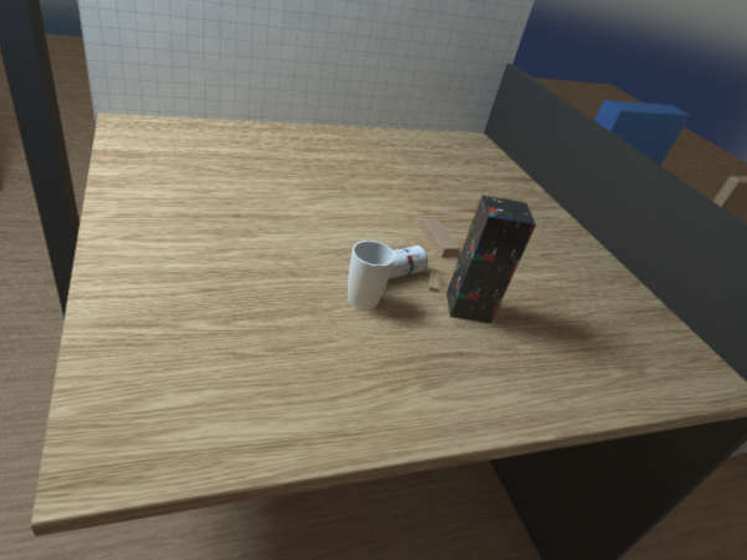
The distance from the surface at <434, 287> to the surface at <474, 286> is 4.5 inches.
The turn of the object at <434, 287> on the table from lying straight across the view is 83°.
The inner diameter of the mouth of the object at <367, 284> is 2.8 inches.
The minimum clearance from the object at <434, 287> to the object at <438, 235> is 2.5 inches.
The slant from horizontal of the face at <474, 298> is 90°.
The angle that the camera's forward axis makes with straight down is 54°.
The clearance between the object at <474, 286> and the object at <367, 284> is 5.1 inches.
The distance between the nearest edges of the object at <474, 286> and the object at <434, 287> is 0.6 inches.
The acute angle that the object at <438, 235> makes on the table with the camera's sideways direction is 71°.
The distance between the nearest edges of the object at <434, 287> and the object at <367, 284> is 4.5 inches.
